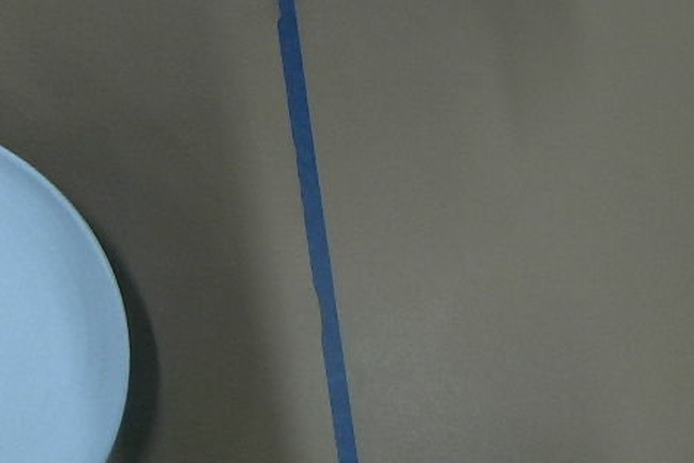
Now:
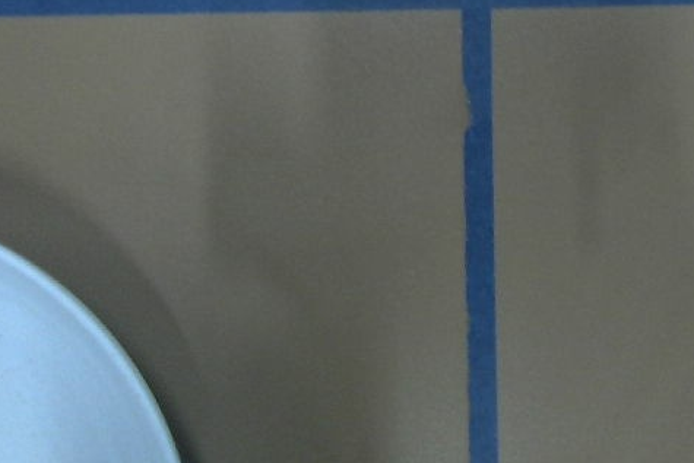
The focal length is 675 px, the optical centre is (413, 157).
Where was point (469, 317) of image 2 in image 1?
[296, 148]
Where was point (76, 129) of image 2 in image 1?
[5, 48]
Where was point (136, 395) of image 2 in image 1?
[70, 214]
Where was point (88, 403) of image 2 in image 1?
[41, 232]
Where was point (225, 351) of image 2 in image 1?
[132, 190]
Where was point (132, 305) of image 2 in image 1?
[63, 166]
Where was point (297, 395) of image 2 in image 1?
[185, 213]
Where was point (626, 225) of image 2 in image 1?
[394, 74]
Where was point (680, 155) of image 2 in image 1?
[426, 22]
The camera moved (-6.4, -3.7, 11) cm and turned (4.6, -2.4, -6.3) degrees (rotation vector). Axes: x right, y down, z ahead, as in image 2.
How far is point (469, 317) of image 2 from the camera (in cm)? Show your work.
In image 1: (296, 148)
Lens distortion: small
Corrected for the turn = (296, 148) rotated by (-4.6, 2.4, 6.3) degrees = (323, 191)
Parallax in x = 323 - 469 = -146 px
Pixels from centre = 323 - 413 = -90 px
Depth = (focal length × move right - pixels from centre × move ahead) / parallax = (675 × (-6.4) - (-90) × 11) / (-146) = (-4320 - (-990)) / (-146) = -3330 / (-146) = 22.8 cm
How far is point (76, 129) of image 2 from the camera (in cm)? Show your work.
In image 1: (5, 48)
Lens distortion: small
Corrected for the turn = (5, 48) rotated by (-4.6, 2.4, 6.3) degrees = (58, 64)
Parallax in y = 64 - 129 = -65 px
Pixels from centre = 64 - 157 = -93 px
Depth = (focal length × move down - pixels from centre × move ahead) / parallax = (675 × (-3.7) - (-93) × 11) / (-65) = (-2497.5 - (-1023)) / (-65) = -1474.5 / (-65) = 22.7 cm
